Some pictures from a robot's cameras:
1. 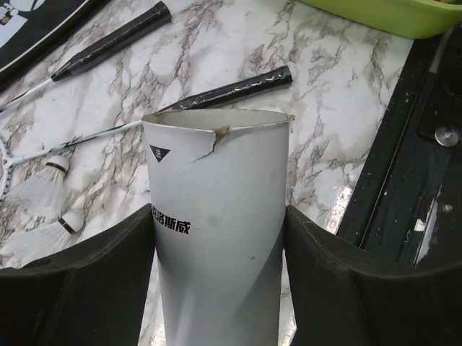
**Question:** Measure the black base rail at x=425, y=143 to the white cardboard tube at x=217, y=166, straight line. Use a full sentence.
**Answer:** The real-world distance between the black base rail at x=425, y=143 and the white cardboard tube at x=217, y=166 is approximately 39.2 cm.

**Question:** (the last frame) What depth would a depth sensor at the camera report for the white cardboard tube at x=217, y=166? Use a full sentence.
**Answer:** Relative to the camera, the white cardboard tube at x=217, y=166 sits at a depth of 10.0 cm.

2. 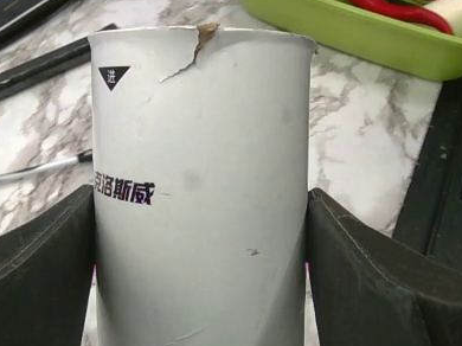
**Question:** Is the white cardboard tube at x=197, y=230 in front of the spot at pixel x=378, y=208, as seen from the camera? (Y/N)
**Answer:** Y

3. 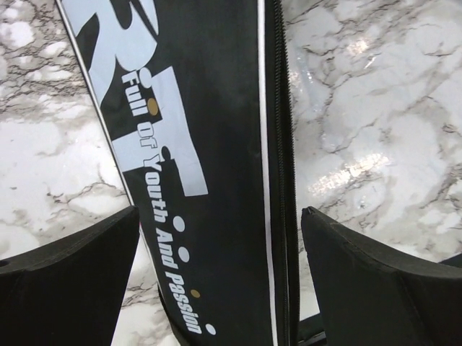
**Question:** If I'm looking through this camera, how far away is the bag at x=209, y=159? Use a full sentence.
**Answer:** Relative to the camera, the bag at x=209, y=159 sits at a depth of 16.2 cm.

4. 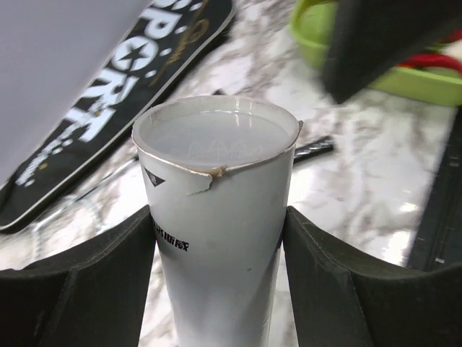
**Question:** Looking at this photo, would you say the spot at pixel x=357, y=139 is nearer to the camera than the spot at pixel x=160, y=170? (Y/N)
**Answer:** N

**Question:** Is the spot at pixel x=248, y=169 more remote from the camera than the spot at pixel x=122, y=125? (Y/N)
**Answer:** N

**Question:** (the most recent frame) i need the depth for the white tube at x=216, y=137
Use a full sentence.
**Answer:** Along the camera's viewing axis, the white tube at x=216, y=137 is 10.9 cm out.

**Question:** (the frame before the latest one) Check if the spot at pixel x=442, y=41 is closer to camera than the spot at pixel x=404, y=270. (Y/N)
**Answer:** N

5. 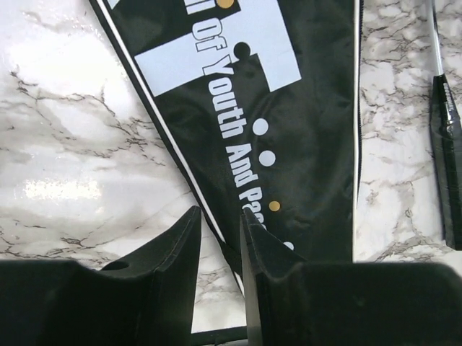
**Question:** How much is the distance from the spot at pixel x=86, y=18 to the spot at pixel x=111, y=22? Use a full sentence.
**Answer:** The spot at pixel x=111, y=22 lies at a distance from the spot at pixel x=86, y=18 of about 1.7 cm.

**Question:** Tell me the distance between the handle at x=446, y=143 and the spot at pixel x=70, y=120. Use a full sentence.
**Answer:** The estimated distance from the spot at pixel x=70, y=120 to the handle at x=446, y=143 is 34.7 cm.

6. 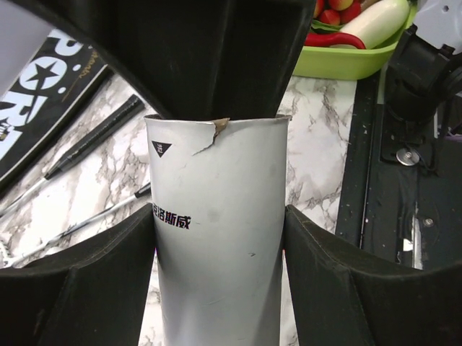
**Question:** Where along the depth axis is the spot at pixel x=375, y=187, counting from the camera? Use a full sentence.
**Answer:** The z-distance from the camera to the spot at pixel x=375, y=187 is 40.1 cm.

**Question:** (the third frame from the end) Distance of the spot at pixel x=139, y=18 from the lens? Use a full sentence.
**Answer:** Relative to the camera, the spot at pixel x=139, y=18 sits at a depth of 68.7 cm.

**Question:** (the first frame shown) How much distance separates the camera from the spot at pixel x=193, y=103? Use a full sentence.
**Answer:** Judging by eye, the spot at pixel x=193, y=103 is 39.1 cm from the camera.

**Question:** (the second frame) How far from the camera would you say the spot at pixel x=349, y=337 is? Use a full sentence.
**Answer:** Along the camera's viewing axis, the spot at pixel x=349, y=337 is 9.9 cm out.

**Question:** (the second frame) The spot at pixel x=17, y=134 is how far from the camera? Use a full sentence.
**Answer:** The estimated depth of the spot at pixel x=17, y=134 from the camera is 48.5 cm.

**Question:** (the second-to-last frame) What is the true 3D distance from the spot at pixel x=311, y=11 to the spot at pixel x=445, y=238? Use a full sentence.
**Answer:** distance from the spot at pixel x=311, y=11 to the spot at pixel x=445, y=238 is roughly 32.1 cm

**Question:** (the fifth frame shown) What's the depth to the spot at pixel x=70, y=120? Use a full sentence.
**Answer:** The spot at pixel x=70, y=120 is at a depth of 19.7 cm.

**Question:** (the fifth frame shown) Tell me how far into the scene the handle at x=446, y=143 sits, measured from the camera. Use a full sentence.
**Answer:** In camera coordinates, the handle at x=446, y=143 has a depth of 28.8 cm.

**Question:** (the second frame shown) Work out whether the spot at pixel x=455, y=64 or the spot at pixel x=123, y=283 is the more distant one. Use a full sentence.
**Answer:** In terms of distance to the camera, between the spot at pixel x=455, y=64 and the spot at pixel x=123, y=283 the larger belongs to the spot at pixel x=455, y=64.

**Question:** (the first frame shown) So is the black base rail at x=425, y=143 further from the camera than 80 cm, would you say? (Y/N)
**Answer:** N

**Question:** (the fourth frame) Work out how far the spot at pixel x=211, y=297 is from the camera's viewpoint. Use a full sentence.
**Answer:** Judging by eye, the spot at pixel x=211, y=297 is 11.1 cm from the camera.

